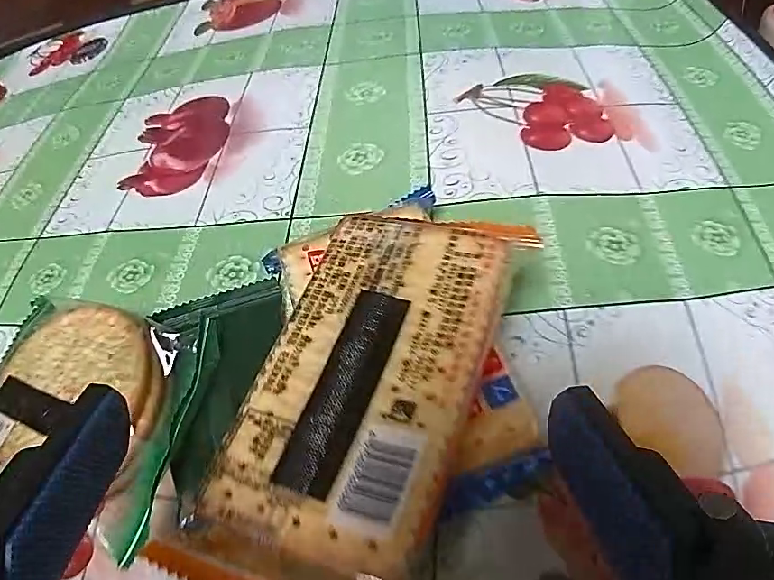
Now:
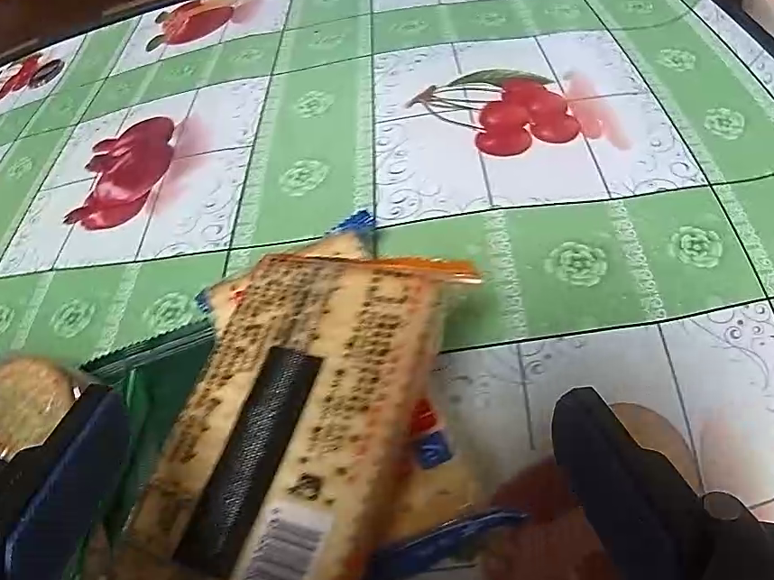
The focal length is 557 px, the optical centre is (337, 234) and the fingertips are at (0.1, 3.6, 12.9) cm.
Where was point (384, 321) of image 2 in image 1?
[463, 272]
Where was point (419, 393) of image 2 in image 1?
[491, 339]
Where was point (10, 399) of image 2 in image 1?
[73, 345]
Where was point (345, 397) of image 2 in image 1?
[432, 334]
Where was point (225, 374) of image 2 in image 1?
[316, 315]
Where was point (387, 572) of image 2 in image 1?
[457, 502]
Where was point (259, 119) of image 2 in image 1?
[314, 104]
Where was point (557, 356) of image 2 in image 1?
[599, 323]
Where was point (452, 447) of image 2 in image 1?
[517, 390]
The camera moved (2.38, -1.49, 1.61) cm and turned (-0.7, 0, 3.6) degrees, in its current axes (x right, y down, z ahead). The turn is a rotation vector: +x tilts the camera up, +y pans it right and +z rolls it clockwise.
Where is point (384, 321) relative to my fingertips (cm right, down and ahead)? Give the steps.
Same point in image 1: (463, 272)
Lens distortion: small
Corrected for the turn = (463, 272) rotated by (0.7, 0, -3.6) degrees = (465, 257)
Disparity in x = 465 - 384 = 81 px
Pixels from centre = 465 - 337 = 128 px
Depth = (focal length × move right - pixels from centre × move ahead) / disparity = (557 × 2.38 - 128 × 1.61) / 81 = (1325.66 - 206.08) / 81 = 1119.58 / 81 = 13.8 cm
Right of the camera = (x - centre x) × depth / focal length = (384 - 337) × 13.8 / 557 = 1.2 cm
Down from the camera = (y - centre y) × depth / focal length = (321 - 234) × 13.8 / 557 = 2.2 cm
Offset = (right, down, depth) - fingertips = (1.2, 2.2, 13.8) - (0.1, 3.6, 12.9) = (1.1, -1.4, 0.9) cm
Between the fingers? maybe
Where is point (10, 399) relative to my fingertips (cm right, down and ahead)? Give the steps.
Same point in image 1: (73, 345)
Lens distortion: too large to triangulate
Depth ≈ 16.5 cm
Right of the camera ≈ -11.5 cm
Down from the camera ≈ 5.8 cm
Offset = (right, down, depth) - fingertips = (-11.5, 5.8, 16.5) - (0.1, 3.6, 12.9) = (-11.6, 2.2, 3.6) cm
Between the fingers? no
